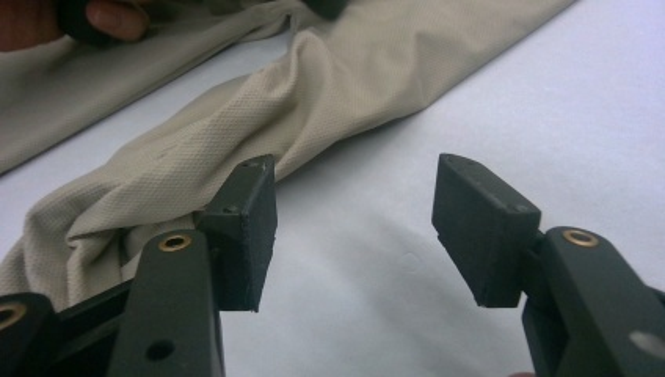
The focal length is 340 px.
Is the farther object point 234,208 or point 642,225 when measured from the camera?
point 642,225

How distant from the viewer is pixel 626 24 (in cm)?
16.9

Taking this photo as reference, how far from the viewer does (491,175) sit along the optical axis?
0.089 metres

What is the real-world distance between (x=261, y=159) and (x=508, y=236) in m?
0.073

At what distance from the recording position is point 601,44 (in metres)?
0.166

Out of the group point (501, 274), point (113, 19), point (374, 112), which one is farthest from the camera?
point (113, 19)

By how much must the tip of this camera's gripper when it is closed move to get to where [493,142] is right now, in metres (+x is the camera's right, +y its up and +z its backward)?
(0.063, 0.027, -0.039)

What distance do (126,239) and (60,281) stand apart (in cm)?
3.1

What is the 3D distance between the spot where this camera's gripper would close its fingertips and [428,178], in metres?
0.053

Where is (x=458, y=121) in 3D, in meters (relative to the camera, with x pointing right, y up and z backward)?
(0.061, 0.032, -0.162)

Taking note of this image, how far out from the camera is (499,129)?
0.154 metres

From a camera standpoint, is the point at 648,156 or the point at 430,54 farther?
the point at 430,54

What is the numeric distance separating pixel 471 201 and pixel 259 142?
0.115m

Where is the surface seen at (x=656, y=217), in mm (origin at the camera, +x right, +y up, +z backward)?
(112, -10, -117)

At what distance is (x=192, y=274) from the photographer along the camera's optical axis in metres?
0.062

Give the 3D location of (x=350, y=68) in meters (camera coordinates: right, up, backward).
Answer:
(0.010, 0.063, -0.179)

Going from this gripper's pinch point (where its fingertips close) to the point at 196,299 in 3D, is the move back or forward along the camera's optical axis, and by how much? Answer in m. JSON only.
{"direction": "back", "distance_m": 0.056}

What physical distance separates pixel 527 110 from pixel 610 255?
0.112m

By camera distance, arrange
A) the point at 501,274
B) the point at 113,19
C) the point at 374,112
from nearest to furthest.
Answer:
the point at 501,274
the point at 374,112
the point at 113,19

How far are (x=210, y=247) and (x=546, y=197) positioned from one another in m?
0.123

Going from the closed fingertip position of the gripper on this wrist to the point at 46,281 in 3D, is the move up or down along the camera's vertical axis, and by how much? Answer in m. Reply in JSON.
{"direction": "down", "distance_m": 0.034}

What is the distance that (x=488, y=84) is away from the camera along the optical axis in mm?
171

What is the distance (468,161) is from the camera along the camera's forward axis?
0.100 meters

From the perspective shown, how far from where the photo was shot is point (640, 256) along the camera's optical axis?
11.2 cm

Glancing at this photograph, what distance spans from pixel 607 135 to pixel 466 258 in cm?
10.1

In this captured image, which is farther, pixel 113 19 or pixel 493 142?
pixel 113 19

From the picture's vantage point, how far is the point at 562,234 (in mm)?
69
